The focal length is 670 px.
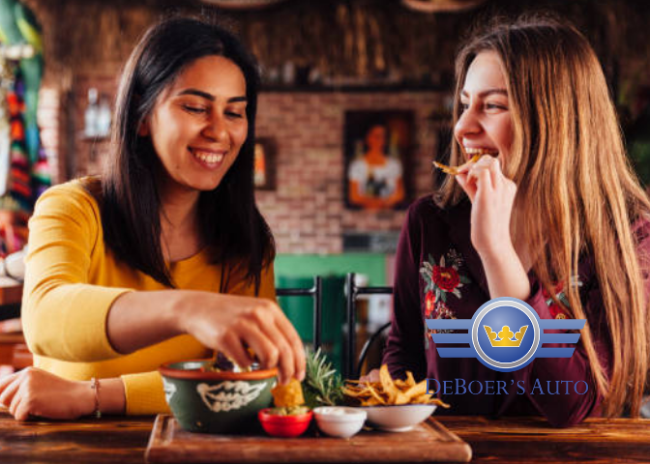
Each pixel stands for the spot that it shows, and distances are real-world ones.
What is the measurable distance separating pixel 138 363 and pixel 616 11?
166 inches

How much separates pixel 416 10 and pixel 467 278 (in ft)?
11.7

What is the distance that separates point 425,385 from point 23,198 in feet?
9.82

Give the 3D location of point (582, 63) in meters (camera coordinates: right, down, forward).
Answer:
(0.45, -0.30, 1.18)

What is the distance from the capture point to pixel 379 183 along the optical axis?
5.12 m

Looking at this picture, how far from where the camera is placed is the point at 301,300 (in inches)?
137

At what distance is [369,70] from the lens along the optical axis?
14.9ft

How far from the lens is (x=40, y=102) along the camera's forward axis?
4.77m

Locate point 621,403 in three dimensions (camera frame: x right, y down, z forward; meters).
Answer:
(0.50, 0.29, 1.13)

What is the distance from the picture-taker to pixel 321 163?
204 inches

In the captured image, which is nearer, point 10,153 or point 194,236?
point 194,236

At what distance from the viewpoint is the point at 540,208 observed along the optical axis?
1.16m

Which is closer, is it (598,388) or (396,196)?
(598,388)

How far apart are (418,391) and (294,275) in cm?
404

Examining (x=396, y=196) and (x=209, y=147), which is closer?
(x=209, y=147)

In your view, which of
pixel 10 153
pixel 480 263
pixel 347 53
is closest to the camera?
pixel 480 263

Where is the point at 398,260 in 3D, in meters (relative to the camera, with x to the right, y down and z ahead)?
(0.16, 0.06, 1.42)

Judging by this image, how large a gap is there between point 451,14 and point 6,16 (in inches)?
108

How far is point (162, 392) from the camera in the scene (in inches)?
42.2

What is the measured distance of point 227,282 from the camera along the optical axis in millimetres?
1374

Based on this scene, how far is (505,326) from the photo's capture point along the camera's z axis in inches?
40.6

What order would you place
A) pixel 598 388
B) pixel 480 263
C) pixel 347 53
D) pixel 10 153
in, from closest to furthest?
1. pixel 598 388
2. pixel 480 263
3. pixel 10 153
4. pixel 347 53

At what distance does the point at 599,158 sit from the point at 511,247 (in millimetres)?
318
